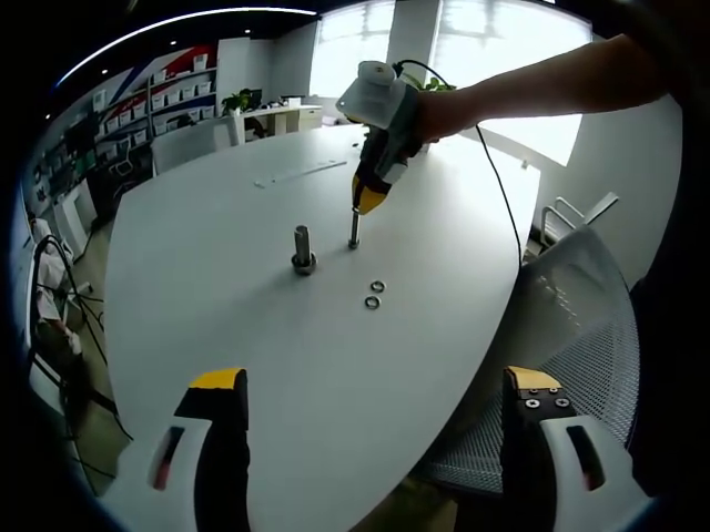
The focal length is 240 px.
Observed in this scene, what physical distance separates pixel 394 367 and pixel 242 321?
0.189 m

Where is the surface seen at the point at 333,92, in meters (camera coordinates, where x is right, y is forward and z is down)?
(-0.565, 3.103, -3.031)

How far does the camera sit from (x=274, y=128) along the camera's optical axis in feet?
8.852

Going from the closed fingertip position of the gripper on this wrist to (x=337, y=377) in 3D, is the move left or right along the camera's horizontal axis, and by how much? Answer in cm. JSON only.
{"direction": "left", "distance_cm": 3.4}

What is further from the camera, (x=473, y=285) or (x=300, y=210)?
(x=300, y=210)

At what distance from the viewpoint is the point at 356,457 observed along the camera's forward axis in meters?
0.166

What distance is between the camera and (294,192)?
1.705ft

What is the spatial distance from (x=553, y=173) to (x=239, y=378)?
2.878 metres

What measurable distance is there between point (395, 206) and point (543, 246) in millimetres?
1426

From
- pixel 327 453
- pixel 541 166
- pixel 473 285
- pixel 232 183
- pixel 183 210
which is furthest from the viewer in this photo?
pixel 541 166

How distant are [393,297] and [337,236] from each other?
0.155m

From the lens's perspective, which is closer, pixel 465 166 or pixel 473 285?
pixel 473 285

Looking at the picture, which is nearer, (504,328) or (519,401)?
(519,401)

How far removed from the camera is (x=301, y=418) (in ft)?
0.617

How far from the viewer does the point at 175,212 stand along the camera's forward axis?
43.5 cm

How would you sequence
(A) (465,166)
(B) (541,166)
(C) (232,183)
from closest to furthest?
1. (C) (232,183)
2. (A) (465,166)
3. (B) (541,166)

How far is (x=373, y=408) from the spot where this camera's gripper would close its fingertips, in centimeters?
11.8

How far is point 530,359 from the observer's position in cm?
24.9

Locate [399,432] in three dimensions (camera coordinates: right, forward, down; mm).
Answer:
(32, 188, 156)

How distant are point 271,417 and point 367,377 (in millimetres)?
109

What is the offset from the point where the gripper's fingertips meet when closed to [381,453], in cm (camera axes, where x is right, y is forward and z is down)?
(1.0, 5.5, 11.1)

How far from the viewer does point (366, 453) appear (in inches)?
6.67

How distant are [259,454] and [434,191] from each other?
26.51 inches

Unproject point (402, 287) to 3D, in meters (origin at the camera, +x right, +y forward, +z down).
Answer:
(0.050, 0.328, 0.023)

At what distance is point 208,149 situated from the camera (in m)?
0.799

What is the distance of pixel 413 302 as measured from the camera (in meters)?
0.312

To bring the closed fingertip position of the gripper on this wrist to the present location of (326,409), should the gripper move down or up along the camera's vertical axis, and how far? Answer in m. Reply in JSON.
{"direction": "down", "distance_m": 0.076}
